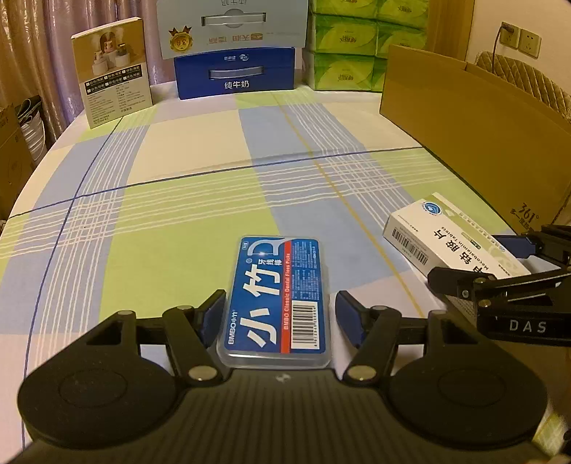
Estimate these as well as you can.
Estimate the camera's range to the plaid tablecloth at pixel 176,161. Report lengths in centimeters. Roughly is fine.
29 cm
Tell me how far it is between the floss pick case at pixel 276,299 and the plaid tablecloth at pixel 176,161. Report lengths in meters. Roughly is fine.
0.23 m
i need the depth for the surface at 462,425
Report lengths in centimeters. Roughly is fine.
4 cm
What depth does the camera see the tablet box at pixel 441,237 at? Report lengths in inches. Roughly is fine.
7 in
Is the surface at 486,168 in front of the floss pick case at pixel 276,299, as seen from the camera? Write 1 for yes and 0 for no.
0
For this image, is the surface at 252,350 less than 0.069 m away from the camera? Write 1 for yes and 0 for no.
0
